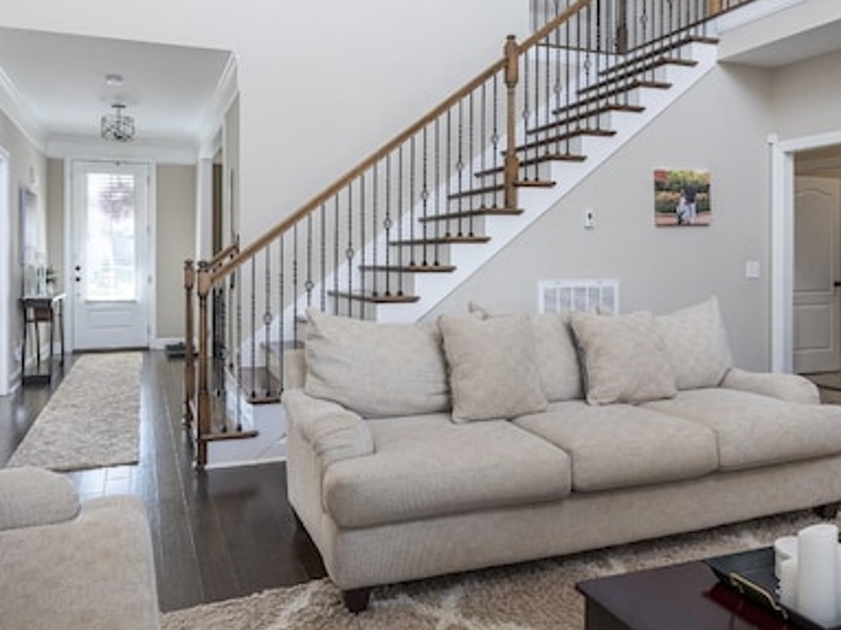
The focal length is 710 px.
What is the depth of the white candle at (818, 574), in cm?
154.7
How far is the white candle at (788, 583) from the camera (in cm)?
162.0
